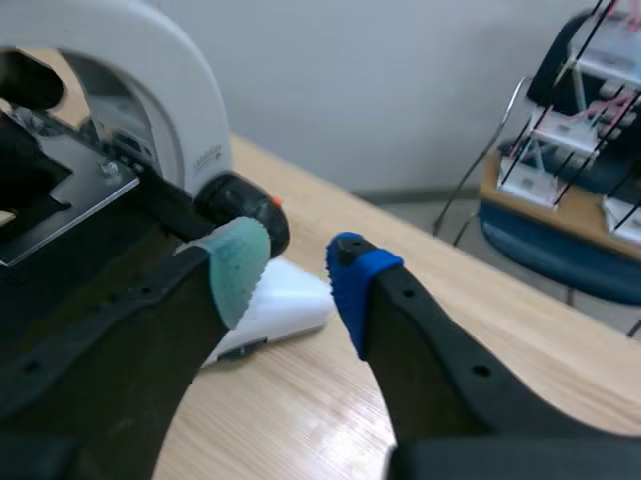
Judging by depth only, is the surface at (480, 59) nearer to the viewer than the black side knob at (235, 197)?
Answer:
no
the surface at (573, 78) further than 200 cm from cam
Answer:
no
Estimate depth: the surface at (281, 349). Use centimetres. Leave out the unit.
Answer:
35.5
Could you work out the distance between the surface at (281, 349) and the black side knob at (235, 197) in centimetres? Leave out the unit.
Answer:
16.0
Where along the depth axis is the surface at (201, 189), counting from the camera in centimetres? Leave out the unit.
Answer:
26.2
